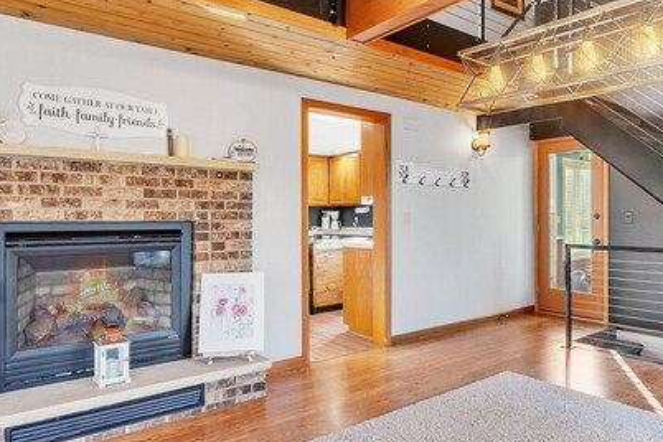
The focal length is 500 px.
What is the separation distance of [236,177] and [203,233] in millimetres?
487

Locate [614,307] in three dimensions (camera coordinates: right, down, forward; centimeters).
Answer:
(314, 96, 539)

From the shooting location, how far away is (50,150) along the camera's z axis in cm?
296

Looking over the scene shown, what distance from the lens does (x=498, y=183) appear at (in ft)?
19.1

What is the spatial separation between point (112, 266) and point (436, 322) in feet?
10.5

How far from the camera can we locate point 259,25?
10.5ft

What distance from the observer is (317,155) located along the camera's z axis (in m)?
7.84

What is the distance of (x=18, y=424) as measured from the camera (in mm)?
2674

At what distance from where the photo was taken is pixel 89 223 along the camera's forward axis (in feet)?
10.6

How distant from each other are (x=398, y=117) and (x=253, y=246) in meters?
1.99

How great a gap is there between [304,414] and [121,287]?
147cm

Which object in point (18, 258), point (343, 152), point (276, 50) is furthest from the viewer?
point (343, 152)

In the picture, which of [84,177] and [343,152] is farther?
[343,152]

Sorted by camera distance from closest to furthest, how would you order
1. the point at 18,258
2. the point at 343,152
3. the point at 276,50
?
1. the point at 18,258
2. the point at 276,50
3. the point at 343,152

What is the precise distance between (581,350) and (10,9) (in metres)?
4.96

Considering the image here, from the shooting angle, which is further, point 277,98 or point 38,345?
point 277,98

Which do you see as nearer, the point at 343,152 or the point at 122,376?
the point at 122,376

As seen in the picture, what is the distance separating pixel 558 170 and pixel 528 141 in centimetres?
52

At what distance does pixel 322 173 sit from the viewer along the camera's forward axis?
313 inches

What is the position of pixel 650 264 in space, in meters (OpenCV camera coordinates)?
(3.42, 0.47, 5.17)

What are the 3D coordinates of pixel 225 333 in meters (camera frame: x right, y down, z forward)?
(-0.72, 0.78, 3.52)

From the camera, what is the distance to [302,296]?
420cm

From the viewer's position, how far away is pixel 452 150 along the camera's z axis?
5.37 meters
